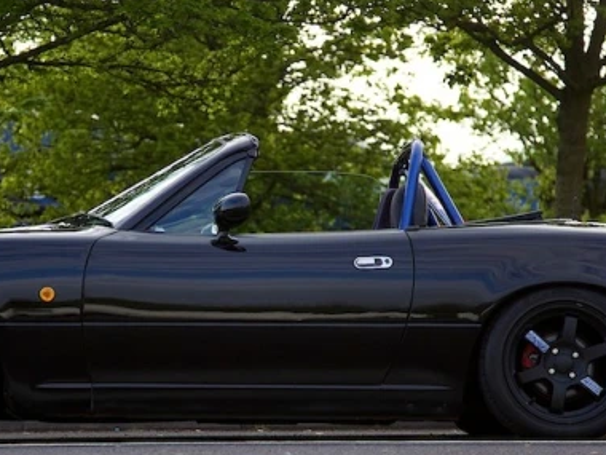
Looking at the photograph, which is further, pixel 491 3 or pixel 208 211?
pixel 491 3

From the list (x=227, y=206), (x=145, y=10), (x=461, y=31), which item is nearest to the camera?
(x=227, y=206)

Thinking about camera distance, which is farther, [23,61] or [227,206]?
[23,61]

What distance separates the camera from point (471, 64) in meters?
20.7

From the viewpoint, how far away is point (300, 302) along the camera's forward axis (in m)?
8.23

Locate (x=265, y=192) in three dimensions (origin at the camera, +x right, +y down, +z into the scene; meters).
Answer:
(-0.18, -0.17, 9.33)

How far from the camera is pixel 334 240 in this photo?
8432mm

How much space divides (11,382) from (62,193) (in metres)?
22.6

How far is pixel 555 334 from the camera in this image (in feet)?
27.8

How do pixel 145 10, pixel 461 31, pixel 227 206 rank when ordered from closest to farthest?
pixel 227 206
pixel 145 10
pixel 461 31

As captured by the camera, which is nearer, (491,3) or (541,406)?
(541,406)

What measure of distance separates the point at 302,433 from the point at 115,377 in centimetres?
188

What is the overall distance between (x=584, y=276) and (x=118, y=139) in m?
22.1

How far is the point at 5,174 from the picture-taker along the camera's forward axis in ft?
109

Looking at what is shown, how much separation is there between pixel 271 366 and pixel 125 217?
37.5 inches

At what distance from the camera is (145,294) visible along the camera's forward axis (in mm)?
8182

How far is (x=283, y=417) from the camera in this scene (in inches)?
324

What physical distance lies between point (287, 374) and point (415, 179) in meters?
1.16

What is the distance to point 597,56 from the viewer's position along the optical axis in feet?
62.7

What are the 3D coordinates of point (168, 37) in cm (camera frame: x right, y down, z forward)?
(-117, -165, 1705)

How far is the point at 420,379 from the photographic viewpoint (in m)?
8.30

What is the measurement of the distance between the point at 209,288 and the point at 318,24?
10085 mm

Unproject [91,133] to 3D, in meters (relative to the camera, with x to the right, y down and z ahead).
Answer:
(-3.27, -1.46, 30.29)
